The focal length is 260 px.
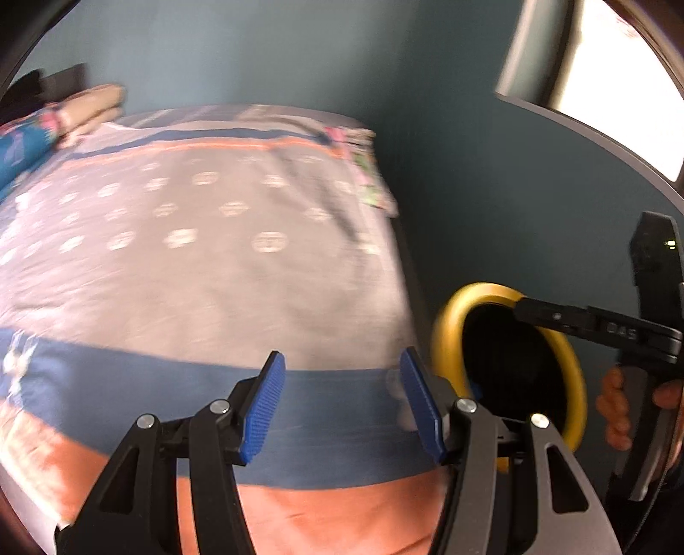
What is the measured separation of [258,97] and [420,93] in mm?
985

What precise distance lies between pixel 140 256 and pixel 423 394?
0.438m

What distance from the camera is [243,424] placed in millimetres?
69

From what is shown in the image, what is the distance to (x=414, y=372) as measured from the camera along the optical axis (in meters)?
0.102

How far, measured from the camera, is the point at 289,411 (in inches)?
9.22

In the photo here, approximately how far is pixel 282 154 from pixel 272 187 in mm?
171

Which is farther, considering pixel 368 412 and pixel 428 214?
pixel 428 214

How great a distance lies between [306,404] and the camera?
0.795 ft

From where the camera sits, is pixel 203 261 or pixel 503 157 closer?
pixel 203 261

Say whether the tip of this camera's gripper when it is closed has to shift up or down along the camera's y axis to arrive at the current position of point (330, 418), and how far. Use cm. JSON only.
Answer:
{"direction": "down", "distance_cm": 9.1}

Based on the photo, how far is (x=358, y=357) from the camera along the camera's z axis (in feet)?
0.957

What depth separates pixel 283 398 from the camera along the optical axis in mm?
242

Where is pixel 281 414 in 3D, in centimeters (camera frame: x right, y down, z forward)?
(-5.8, 12.0, 23.0)

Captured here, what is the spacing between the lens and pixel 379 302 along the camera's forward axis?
35.7 cm

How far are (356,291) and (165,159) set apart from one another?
0.630 metres

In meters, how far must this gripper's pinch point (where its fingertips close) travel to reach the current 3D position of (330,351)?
0.165

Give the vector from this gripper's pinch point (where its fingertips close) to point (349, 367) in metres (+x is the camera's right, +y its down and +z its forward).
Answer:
(0.008, 0.050, 0.151)

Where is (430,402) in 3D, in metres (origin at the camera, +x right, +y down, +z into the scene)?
(0.031, 0.039, 0.081)

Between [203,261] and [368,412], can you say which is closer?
[368,412]

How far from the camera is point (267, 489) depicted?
0.574ft

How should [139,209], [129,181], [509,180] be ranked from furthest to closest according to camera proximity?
[509,180]
[129,181]
[139,209]

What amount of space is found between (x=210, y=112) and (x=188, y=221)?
1.170 metres

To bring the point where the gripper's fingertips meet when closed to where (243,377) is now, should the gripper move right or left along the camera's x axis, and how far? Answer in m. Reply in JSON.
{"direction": "left", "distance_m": 0.101}

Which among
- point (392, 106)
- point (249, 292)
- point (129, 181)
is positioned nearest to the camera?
point (249, 292)

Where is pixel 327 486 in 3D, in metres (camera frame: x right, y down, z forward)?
(-0.013, 0.177, 0.188)

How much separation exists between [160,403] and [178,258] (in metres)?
0.224

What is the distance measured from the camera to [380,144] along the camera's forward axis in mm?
1495
